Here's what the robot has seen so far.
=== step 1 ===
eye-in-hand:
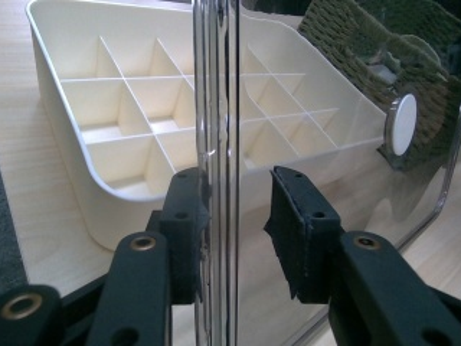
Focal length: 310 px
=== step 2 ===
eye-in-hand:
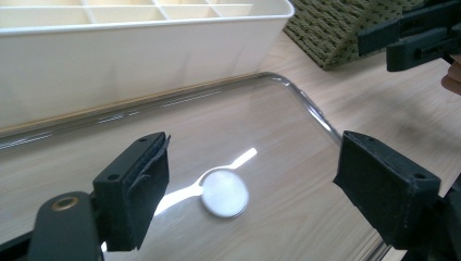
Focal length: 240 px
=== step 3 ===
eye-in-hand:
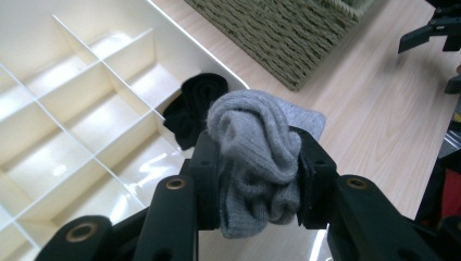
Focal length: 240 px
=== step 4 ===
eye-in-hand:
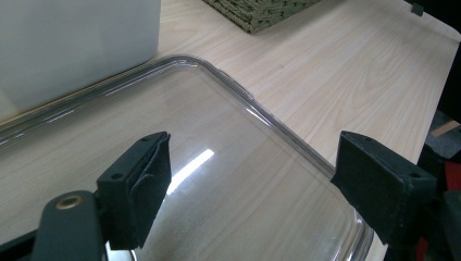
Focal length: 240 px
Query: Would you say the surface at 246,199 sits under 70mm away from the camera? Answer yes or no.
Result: No
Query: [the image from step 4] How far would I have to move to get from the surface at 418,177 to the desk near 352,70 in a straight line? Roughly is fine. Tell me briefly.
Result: Approximately 233mm.
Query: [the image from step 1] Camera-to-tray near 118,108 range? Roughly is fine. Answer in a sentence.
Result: I'd say 265mm.
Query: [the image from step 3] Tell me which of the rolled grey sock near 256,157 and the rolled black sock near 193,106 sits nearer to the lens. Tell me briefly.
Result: the rolled grey sock
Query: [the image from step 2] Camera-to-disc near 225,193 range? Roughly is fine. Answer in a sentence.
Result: That's 176mm.
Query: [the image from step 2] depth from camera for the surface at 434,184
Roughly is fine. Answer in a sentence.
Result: It's 62mm away.
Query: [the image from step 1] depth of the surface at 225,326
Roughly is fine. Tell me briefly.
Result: 87mm, roughly.
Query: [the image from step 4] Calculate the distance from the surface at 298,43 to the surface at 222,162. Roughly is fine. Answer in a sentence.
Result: They're about 183mm apart.
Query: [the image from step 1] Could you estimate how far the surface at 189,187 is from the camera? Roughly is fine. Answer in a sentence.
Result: It's roughly 89mm from the lens.
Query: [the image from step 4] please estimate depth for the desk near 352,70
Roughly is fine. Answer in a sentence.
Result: The depth is 266mm.
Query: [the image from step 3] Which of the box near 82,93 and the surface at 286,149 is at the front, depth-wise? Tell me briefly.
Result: Closer: the surface at 286,149
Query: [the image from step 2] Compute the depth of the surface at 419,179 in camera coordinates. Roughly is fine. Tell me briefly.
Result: About 63mm from the camera.
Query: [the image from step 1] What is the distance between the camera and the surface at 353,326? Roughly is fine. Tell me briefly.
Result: Roughly 66mm.
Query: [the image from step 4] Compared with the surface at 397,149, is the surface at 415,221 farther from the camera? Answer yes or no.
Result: No
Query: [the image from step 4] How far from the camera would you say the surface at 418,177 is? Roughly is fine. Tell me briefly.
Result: About 66mm.
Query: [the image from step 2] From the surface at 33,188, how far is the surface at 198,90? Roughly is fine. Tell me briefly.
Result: Close to 146mm.
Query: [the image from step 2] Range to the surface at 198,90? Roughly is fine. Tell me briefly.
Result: Estimated at 232mm.
